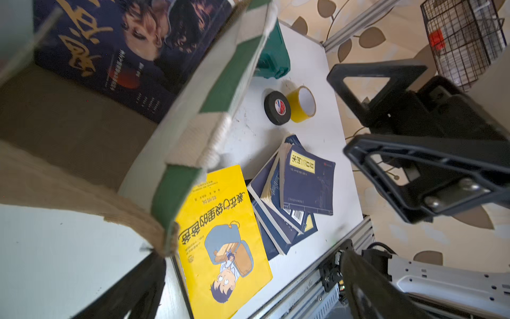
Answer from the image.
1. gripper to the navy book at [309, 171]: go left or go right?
Right
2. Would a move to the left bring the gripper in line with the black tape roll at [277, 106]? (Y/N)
N
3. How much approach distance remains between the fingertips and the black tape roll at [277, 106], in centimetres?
42.3cm
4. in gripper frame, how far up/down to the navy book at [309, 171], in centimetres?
12.6cm down
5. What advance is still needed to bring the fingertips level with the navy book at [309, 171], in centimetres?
30.1cm
